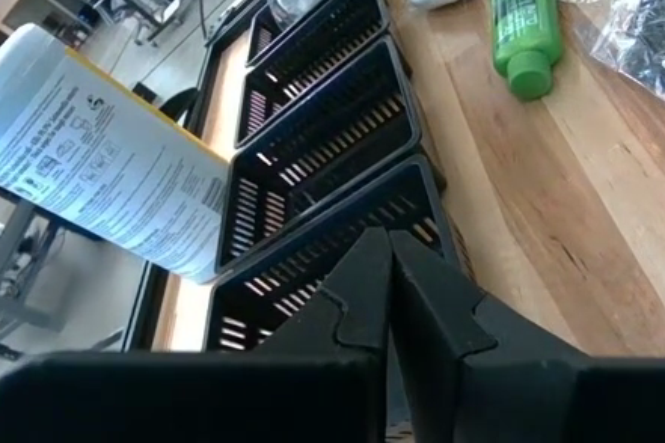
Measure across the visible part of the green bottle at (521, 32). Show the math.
Real span ≈ 3.6 cm
Edge pixels: (493, 37), (559, 27)
Span in pixels = √((559 - 493)² + (37 - 27)²) = 67 px
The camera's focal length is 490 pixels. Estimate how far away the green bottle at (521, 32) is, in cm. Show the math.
Depth = focal length · real span / span in pixels = 490 · 3.6 / 67 = 26.3 cm
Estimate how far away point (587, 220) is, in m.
0.214
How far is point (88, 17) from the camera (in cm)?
509.5
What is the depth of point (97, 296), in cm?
289.6
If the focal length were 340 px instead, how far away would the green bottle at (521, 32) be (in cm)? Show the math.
Depth = focal length · real span / span in pixels = 340 · 3.6 / 67 = 18.3 cm
